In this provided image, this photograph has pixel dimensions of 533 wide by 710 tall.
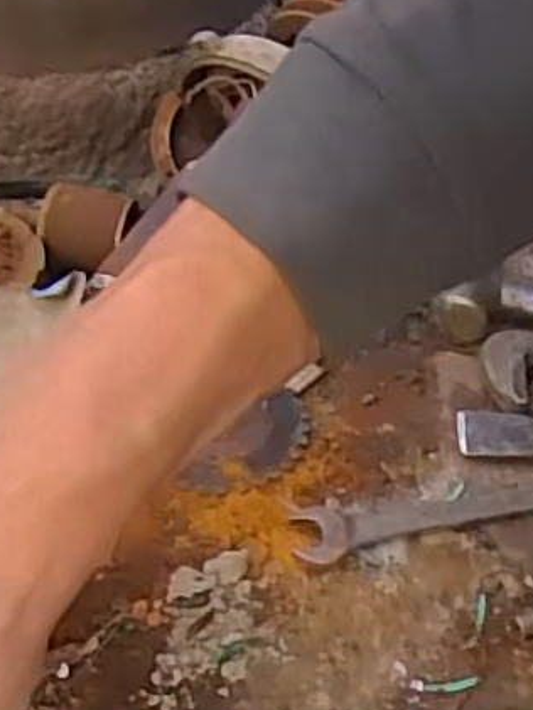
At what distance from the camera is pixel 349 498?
584 mm

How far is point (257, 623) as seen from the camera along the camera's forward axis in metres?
0.520

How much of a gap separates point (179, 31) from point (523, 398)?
1.315 ft

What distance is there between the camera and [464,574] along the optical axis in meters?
0.552

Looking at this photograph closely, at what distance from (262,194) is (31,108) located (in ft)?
1.934

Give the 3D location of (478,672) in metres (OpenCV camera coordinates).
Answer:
(0.105, 0.157, 0.504)

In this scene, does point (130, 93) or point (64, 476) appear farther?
point (130, 93)

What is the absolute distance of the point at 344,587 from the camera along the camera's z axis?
54.0cm

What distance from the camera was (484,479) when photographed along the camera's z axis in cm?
60.0

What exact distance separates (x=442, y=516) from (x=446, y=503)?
20 millimetres

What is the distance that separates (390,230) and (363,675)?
326 millimetres

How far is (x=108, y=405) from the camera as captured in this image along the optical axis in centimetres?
21.3

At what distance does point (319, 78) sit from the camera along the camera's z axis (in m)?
0.237

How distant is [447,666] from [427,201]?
336mm

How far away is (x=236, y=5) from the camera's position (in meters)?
0.844

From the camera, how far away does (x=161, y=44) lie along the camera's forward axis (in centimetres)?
80.2

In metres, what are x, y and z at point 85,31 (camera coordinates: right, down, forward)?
(-0.135, -0.242, 0.776)

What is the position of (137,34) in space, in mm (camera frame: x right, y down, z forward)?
(-98, -244, 789)

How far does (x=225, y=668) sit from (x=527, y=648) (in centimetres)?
15.3
